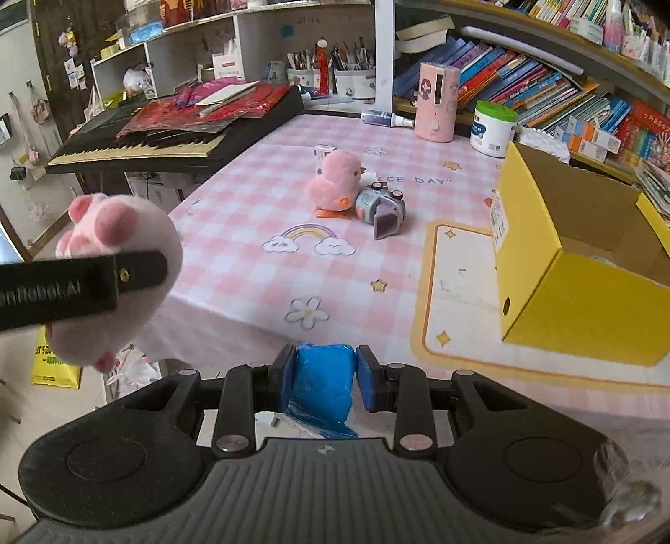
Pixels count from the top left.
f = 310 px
### Camera distance of the yellow box located at [578, 293]? Report lengths in cm. No need to be exact. Leave out the unit.
19

### How far into the scene is the spot at pixel [255, 191], counting from the camera? Report lengths in cm. No need to be exact. Leave out the unit.
46

### From the camera, how far is the pink chick located at [337, 182]? Report lengths in cm. No need to be exact. Leave out the unit.
36

### Is the spot at pixel [429, 237] more than 20 cm from where the picture was taken? (Y/N)
Y

### Is the spot at pixel [278, 250] nearer the camera than the blue packet located at [320, 385] is? (Y/N)
N

### What's the straight distance from the pink chick located at [337, 182] over to the spot at pixel [298, 129]? Report lengths in cm. No need to be exact. Leave out the unit.
36

### What's the depth to the spot at pixel [184, 499]? Report lengths in cm. No need to be exact. Leave out the unit.
4

### distance camera the spot at pixel [298, 129]
Report lengths in cm. No need to be exact. Leave out the unit.
64

